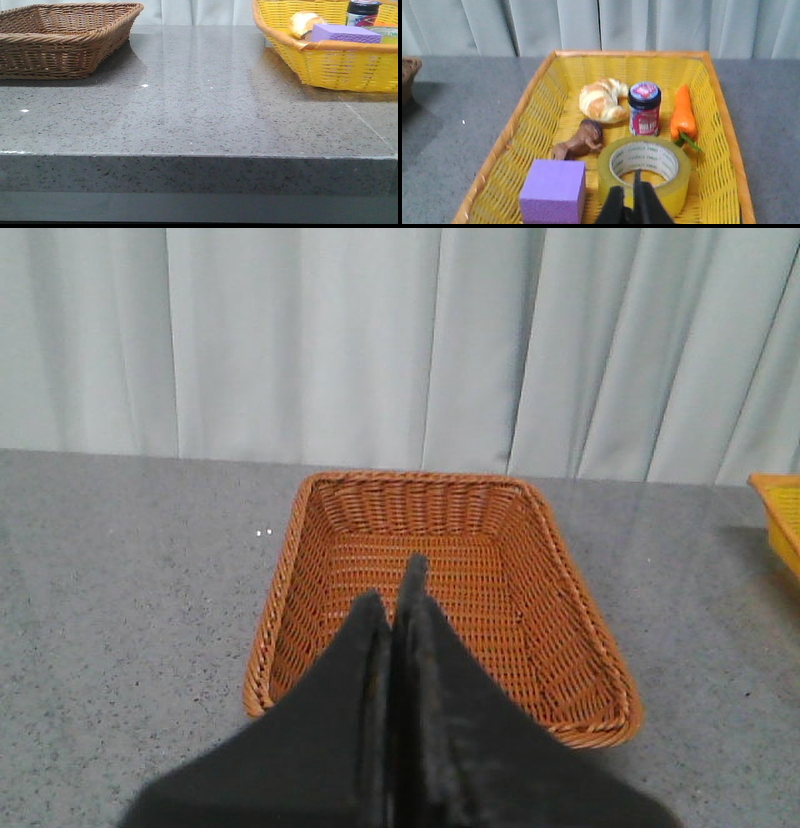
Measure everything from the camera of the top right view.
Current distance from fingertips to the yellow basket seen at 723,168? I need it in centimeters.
32.2
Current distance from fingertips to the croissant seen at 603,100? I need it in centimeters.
42.6
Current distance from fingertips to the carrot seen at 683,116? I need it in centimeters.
40.0
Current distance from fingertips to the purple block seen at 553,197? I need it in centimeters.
25.5
